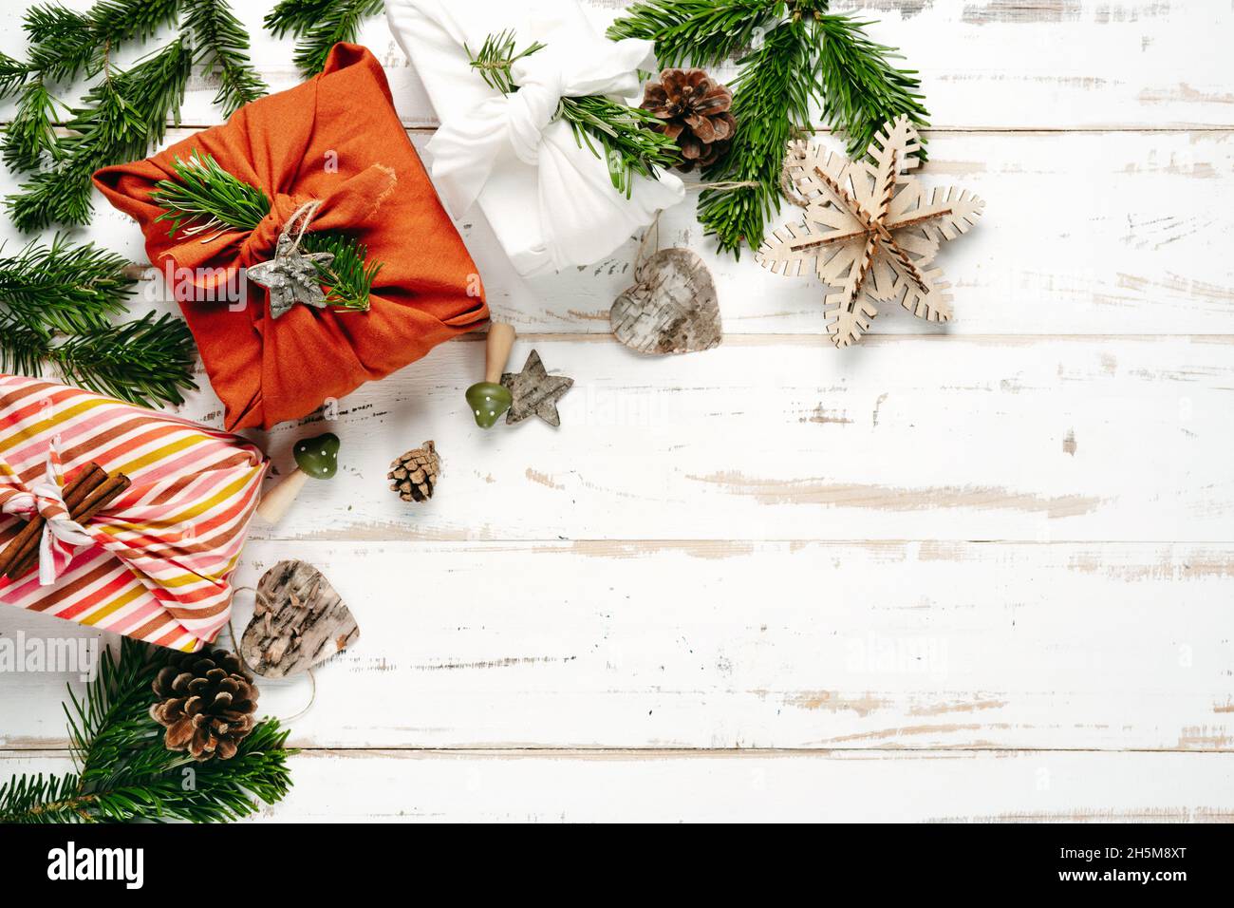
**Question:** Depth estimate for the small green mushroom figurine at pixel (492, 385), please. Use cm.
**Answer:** 51.6 cm

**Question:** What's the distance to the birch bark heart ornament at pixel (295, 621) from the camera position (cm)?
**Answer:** 53.3 cm

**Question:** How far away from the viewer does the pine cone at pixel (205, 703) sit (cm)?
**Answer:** 52.1 cm

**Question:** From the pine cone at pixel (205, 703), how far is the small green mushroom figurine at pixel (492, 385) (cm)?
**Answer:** 22.1 cm

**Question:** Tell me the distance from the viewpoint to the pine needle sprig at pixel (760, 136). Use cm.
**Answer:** 51.7 cm

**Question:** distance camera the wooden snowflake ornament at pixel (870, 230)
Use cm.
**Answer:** 50.1 cm

